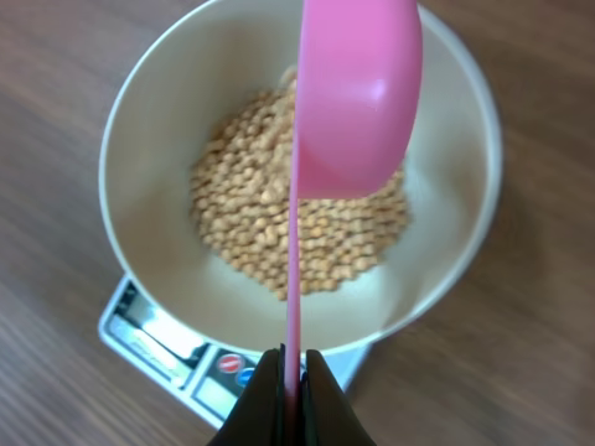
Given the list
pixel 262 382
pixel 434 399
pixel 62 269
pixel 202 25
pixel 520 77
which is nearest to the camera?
pixel 262 382

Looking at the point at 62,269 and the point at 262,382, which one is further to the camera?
the point at 62,269

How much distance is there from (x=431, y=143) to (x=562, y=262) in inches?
4.55

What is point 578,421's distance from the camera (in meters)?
0.221

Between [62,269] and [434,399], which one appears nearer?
[434,399]

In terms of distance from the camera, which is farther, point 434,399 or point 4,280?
point 4,280

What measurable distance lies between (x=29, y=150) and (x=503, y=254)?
0.351 metres

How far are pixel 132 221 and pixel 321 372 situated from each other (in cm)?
13.7

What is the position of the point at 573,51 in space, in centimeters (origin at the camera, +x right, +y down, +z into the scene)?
(18.1, -11.3, 26.3)

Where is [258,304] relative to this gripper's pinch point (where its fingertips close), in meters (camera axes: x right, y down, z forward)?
(-0.018, 0.006, 0.107)

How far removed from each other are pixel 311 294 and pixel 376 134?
0.371ft

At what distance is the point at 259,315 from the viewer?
0.632 feet

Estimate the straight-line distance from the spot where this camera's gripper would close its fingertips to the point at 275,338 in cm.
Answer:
7.4

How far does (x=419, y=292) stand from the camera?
158 millimetres

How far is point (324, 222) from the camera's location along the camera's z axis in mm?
214

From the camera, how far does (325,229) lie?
0.694 ft

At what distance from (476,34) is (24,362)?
0.388 metres

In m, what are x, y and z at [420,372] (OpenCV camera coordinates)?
(0.073, 0.088, 0.238)

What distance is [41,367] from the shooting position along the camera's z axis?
0.898 feet

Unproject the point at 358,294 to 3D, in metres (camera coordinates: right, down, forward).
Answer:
(0.031, 0.036, 0.201)

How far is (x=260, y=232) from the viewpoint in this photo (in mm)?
213

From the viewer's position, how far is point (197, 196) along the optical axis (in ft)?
0.731

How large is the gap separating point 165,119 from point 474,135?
0.492 ft

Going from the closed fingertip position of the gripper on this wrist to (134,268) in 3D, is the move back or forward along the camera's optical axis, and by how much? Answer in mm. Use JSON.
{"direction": "forward", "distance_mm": 76}

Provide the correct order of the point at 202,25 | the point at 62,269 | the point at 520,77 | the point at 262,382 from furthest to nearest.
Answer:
1. the point at 62,269
2. the point at 520,77
3. the point at 202,25
4. the point at 262,382

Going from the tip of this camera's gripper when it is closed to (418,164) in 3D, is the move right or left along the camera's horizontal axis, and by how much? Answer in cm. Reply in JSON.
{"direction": "right", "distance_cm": 6.5}

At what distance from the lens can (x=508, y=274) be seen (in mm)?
242
